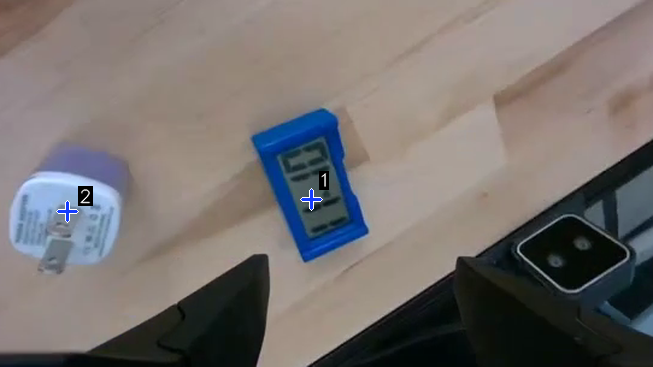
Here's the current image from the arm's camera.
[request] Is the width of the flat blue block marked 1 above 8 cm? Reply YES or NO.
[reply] NO
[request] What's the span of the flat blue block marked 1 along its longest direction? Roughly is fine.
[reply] 6 cm
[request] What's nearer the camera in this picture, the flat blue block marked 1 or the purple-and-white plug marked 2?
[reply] the purple-and-white plug
